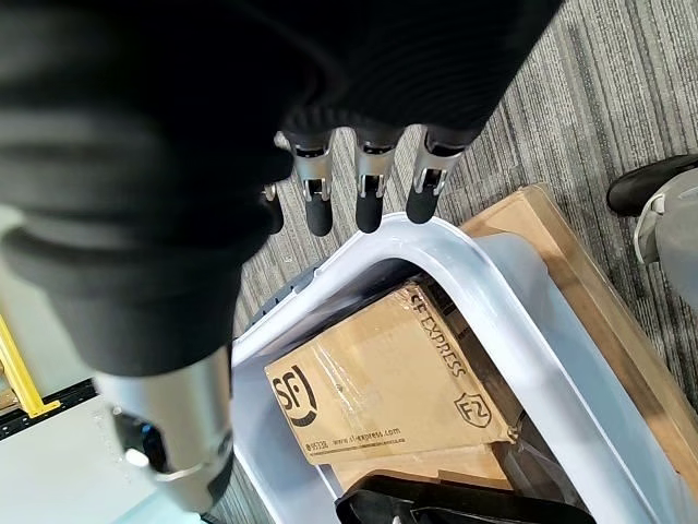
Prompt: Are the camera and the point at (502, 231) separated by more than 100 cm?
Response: No

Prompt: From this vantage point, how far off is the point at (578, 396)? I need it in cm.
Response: 19.0 cm

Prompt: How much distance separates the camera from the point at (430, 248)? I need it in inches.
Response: 8.0 in

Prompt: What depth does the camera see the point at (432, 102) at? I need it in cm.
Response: 7.1 cm

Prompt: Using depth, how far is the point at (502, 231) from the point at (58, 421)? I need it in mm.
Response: 1587 mm

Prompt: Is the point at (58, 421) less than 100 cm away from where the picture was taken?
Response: No

